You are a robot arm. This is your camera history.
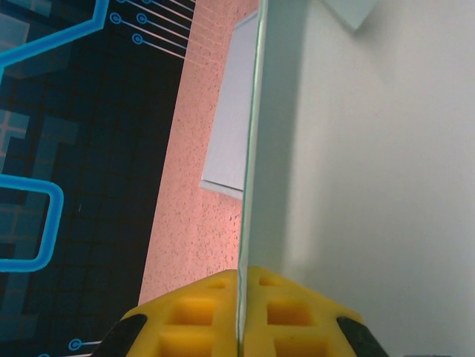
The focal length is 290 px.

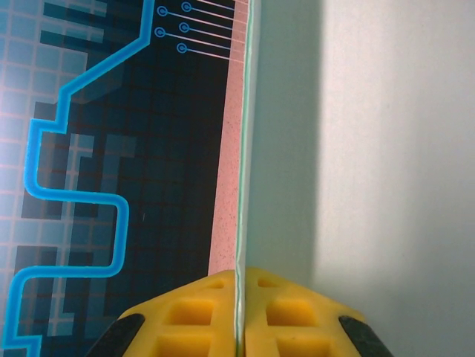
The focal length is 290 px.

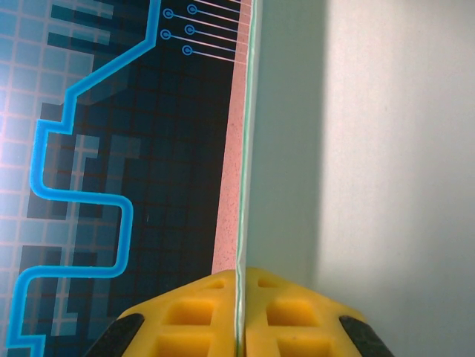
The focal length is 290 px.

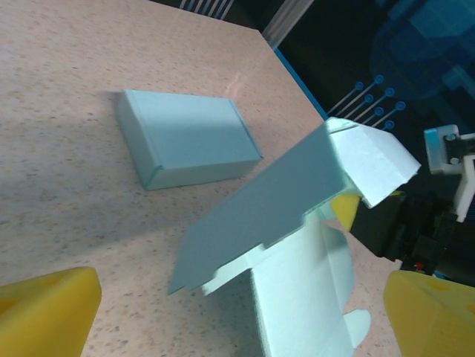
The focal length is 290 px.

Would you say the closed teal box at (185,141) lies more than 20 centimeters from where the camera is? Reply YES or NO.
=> YES.
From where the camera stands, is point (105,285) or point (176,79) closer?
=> That's point (105,285).
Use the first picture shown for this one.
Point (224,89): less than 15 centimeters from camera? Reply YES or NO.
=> NO.
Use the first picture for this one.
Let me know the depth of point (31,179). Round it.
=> About 42 centimeters from the camera.
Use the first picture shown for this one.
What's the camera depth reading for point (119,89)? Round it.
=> It's roughly 47 centimeters from the lens.
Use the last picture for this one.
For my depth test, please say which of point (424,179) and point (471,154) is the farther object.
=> Probably point (424,179).
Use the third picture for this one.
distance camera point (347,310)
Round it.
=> Looks like 7 centimeters.
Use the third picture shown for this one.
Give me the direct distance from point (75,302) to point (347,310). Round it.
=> The distance is about 50 centimeters.
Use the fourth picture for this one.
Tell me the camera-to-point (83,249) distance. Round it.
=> Roughly 24 centimeters from the viewpoint.
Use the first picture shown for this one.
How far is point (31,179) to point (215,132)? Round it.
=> roughly 32 centimeters
